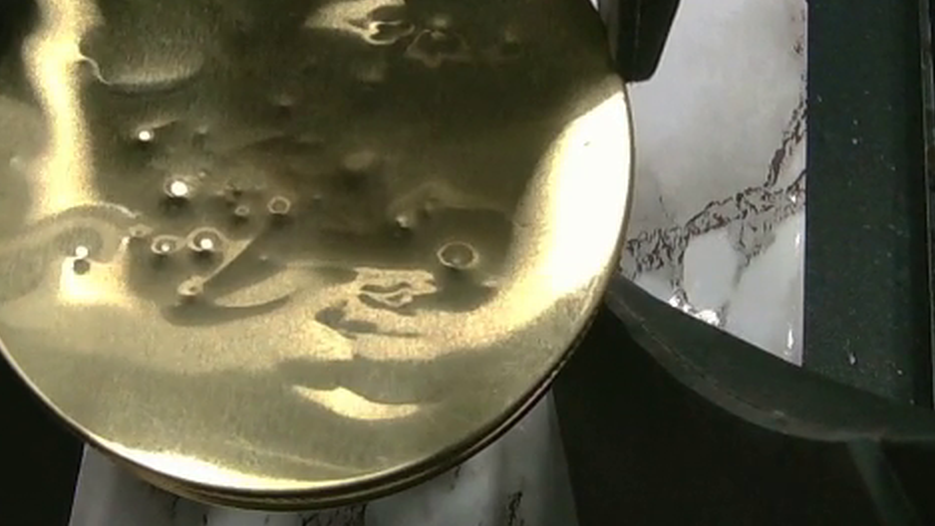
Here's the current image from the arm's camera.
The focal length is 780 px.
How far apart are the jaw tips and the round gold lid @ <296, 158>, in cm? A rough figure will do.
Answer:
6
